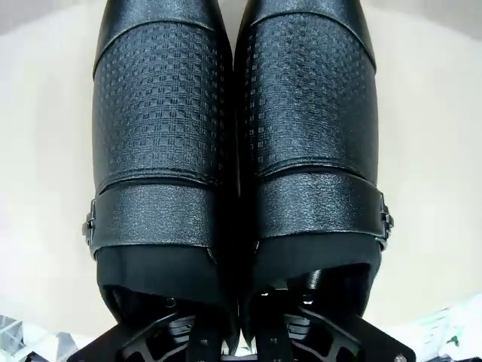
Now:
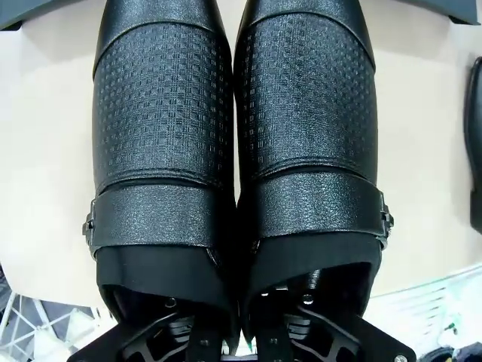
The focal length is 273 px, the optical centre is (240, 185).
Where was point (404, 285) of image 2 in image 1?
[418, 316]
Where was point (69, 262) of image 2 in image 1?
[23, 284]
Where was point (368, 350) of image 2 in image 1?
on the gripper
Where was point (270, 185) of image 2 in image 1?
moved
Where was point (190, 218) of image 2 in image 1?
moved
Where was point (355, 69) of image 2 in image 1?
moved
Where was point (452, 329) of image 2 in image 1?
[454, 342]
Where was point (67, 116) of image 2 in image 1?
[0, 111]
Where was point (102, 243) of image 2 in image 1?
on the gripper
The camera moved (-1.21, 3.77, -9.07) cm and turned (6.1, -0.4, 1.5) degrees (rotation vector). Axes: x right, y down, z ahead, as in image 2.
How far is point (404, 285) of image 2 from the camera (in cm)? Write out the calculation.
Match in image 1: (418, 316)
Lens distortion: too large to triangulate
Depth ~ 33.5 cm
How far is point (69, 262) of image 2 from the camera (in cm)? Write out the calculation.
Match in image 1: (23, 284)
Lens distortion: too large to triangulate
Depth ~ 29.7 cm
